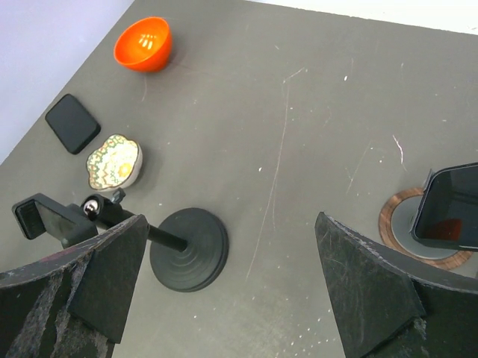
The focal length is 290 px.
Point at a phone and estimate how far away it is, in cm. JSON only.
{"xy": [75, 127], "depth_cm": 56.1}
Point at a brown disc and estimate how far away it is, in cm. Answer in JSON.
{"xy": [455, 260], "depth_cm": 29.6}
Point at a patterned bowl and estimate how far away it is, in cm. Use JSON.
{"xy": [113, 165], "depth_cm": 49.1}
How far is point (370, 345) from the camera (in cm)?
9.1
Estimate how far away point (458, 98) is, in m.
0.367
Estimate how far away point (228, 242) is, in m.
0.387
